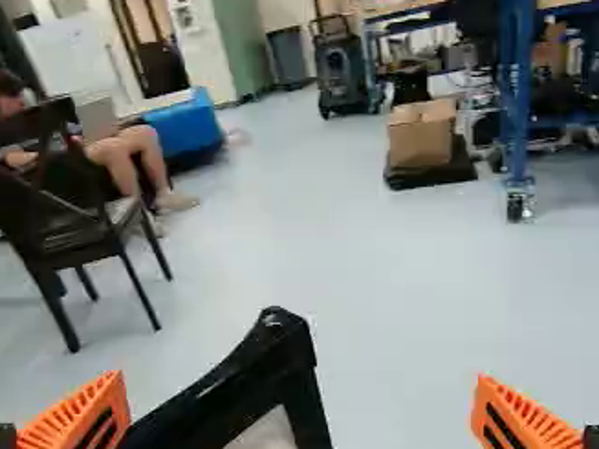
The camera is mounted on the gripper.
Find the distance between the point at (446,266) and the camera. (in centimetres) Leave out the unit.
175.9
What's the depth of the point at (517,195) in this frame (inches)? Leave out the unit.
77.4
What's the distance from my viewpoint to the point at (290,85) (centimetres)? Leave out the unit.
798.3
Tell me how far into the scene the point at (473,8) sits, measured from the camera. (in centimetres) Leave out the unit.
368.3
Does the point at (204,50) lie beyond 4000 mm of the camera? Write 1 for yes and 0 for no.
1
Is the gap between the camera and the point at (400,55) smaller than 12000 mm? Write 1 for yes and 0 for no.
1
